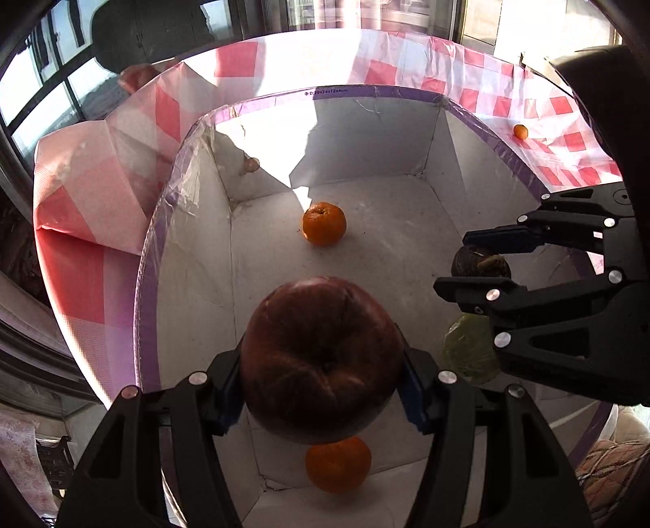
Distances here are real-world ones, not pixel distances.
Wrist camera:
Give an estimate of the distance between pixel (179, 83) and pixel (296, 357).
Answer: 12.6in
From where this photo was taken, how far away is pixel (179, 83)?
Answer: 7.8in
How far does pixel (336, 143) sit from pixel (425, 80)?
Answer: 10.7in
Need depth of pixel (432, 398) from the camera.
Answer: 2.7in
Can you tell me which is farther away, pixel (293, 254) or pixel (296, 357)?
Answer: pixel (293, 254)
